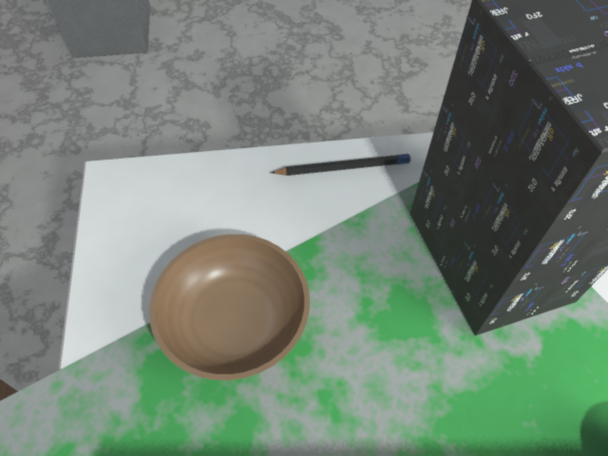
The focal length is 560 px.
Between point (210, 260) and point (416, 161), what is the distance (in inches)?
6.36

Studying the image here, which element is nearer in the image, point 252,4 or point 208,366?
point 208,366

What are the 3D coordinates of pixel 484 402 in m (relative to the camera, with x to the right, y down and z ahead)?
(0.097, 0.094, 0.299)

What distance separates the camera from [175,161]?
0.389m

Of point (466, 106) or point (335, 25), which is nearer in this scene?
point (466, 106)

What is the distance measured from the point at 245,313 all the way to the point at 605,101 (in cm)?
21.0

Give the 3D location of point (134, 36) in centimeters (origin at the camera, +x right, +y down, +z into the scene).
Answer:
(-41.7, -47.1, 137.0)

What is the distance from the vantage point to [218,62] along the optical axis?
1.402 meters

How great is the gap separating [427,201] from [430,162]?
28mm

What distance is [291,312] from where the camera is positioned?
31.4cm

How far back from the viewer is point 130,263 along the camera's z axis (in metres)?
0.345

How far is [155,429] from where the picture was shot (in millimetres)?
290

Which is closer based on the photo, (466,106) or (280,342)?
(466,106)

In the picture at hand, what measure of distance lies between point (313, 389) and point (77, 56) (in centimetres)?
134.3

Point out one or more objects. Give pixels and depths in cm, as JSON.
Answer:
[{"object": "bowl", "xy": [229, 307], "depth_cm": 32.4}]

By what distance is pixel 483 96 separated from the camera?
0.799 ft

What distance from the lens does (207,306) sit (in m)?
0.324

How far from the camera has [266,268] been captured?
330 millimetres
